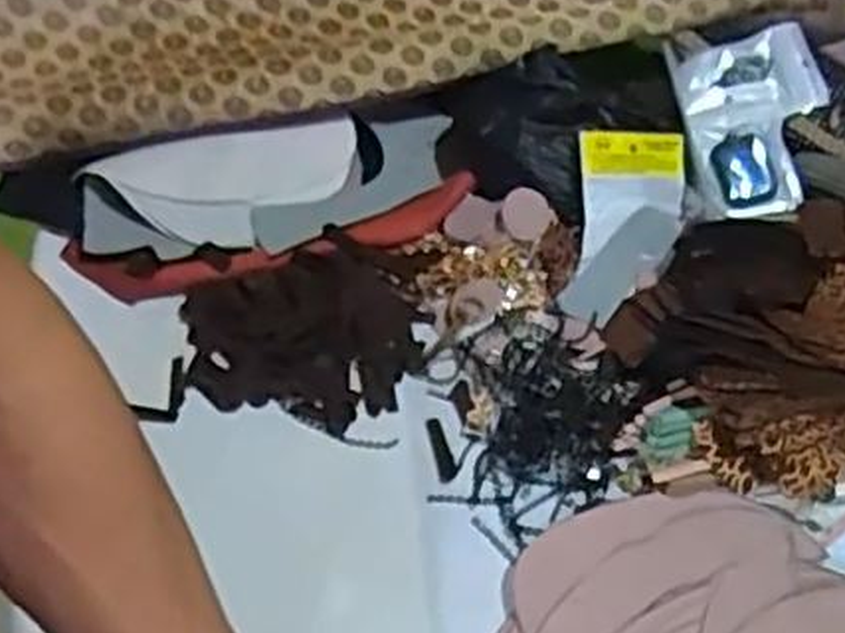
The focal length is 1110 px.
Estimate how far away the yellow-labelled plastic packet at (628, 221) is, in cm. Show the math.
Edges: (611, 130), (580, 338)
Actual span: about 14.1 cm
Span in pixels = sqrt((611 - 580)^2 + (338 - 130)^2) = 210 px
Depth = focal length * actual span / span in pixels = 1110 * 14.1 / 210 = 74.5 cm
